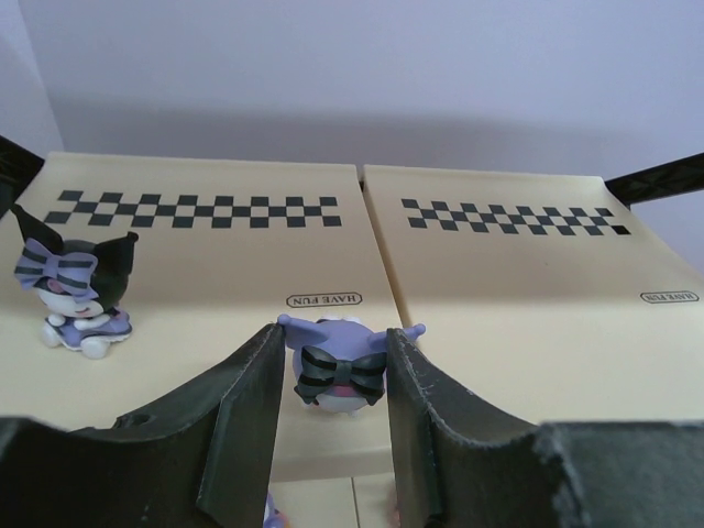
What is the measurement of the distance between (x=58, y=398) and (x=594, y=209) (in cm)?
38.6

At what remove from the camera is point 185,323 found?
8.39 inches

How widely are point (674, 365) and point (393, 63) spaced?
1.171ft

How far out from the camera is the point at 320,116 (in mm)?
459

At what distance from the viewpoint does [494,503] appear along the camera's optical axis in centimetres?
4.6

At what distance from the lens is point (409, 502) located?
0.273 ft

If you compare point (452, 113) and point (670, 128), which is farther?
point (670, 128)

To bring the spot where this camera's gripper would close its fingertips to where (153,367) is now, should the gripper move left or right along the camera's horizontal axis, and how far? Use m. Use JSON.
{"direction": "left", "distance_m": 0.084}

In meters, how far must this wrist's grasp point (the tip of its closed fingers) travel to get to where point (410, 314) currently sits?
0.097

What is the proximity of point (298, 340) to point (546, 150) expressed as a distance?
18.58 inches

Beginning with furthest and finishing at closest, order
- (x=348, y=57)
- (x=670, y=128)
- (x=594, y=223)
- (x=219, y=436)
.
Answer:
(x=670, y=128)
(x=348, y=57)
(x=594, y=223)
(x=219, y=436)

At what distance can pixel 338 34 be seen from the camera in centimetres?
41.0

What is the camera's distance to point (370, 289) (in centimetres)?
24.8

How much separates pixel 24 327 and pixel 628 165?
24.43 inches

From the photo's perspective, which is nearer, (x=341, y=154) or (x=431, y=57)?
(x=431, y=57)

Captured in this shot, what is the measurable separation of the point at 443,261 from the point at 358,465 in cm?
14.6

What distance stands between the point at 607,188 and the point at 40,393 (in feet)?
1.432

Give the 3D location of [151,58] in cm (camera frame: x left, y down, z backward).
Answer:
(19.8, -19.8, -40.3)

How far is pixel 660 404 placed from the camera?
0.211 metres

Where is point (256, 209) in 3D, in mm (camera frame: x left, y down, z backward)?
(70, -40, -296)

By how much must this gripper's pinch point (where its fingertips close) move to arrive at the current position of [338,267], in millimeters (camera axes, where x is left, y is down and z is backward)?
(4, -24, -112)

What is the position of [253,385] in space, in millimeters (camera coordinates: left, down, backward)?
(23, 26, -94)

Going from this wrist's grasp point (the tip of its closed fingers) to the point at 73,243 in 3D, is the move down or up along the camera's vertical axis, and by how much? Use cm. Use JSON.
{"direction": "up", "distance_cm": 3.4}

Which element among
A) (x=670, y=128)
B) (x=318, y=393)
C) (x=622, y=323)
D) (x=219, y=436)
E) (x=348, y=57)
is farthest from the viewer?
(x=670, y=128)

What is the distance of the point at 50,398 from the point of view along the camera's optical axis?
6.82 inches

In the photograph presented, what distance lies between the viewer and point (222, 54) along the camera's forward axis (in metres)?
0.409

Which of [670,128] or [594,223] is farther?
[670,128]
